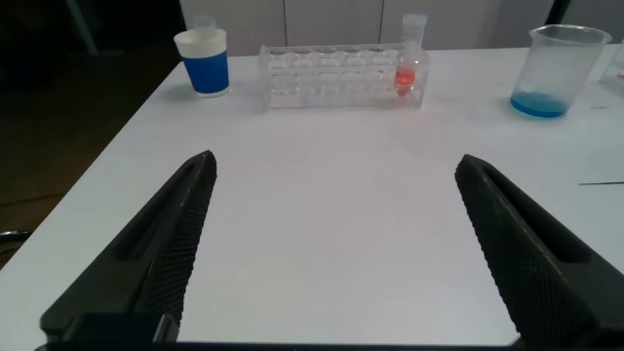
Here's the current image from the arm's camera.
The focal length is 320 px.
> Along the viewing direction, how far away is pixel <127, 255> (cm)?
7.5 cm.
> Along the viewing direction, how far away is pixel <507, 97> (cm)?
48.1 cm.
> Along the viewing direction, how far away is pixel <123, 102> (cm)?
219.2 cm.
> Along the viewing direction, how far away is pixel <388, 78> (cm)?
44.8 cm.
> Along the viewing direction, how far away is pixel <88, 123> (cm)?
199.1 cm.
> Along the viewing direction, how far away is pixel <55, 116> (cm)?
207.3 cm.
